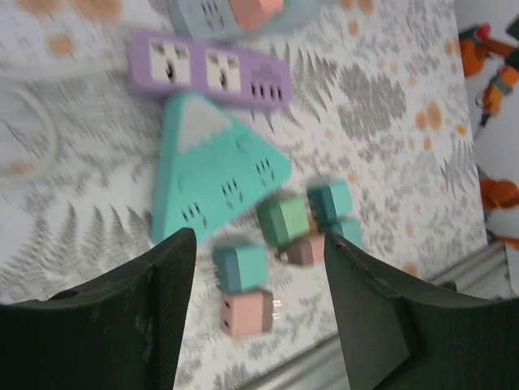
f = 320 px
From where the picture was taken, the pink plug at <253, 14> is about 0.286 m away.
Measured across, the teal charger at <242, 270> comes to 0.050 m.
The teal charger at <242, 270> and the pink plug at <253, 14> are 0.234 m apart.
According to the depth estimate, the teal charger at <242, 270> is 0.298 m from the camera.
